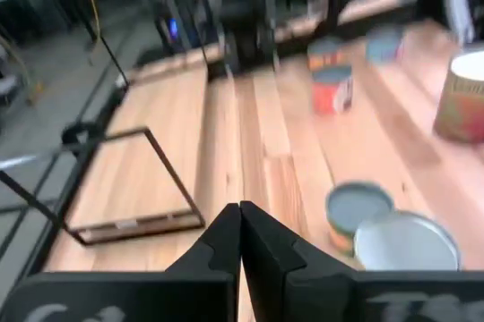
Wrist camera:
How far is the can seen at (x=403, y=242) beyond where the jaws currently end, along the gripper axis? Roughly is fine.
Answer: roughly 9 centimeters
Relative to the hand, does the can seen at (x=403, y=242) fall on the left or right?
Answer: right
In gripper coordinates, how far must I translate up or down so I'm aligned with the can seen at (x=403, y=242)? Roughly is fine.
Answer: down: 8 centimeters
